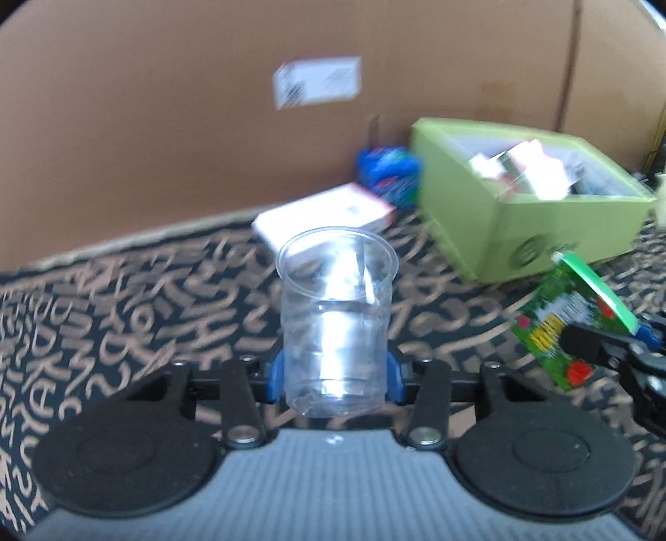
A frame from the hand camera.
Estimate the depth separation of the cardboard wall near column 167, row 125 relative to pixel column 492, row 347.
About 0.050 metres.

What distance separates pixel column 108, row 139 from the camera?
About 0.230 metres.

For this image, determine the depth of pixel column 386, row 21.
About 0.232 metres.

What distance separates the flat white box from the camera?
About 0.288 metres.

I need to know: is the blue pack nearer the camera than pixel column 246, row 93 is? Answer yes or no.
No.

